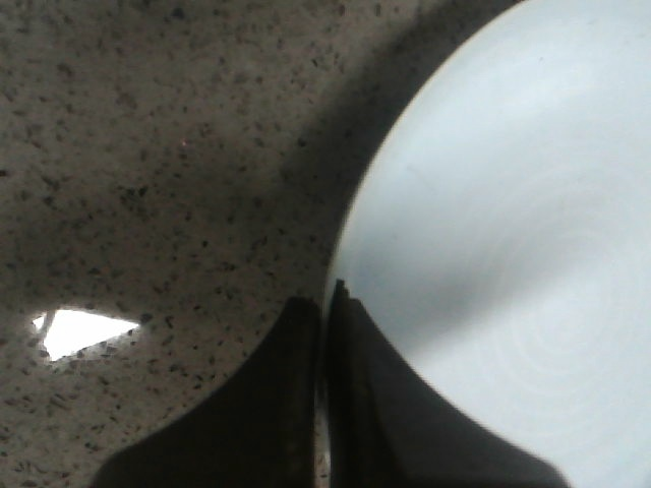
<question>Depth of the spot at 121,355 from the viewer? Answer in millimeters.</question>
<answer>138 mm.</answer>
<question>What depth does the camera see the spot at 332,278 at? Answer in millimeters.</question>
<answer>133 mm.</answer>
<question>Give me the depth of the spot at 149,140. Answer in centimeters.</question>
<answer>13.2 cm.</answer>
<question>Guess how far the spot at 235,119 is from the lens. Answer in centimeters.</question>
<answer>13.6 cm.</answer>
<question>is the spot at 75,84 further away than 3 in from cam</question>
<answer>Yes.</answer>
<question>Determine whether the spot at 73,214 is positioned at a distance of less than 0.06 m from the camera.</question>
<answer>No.</answer>
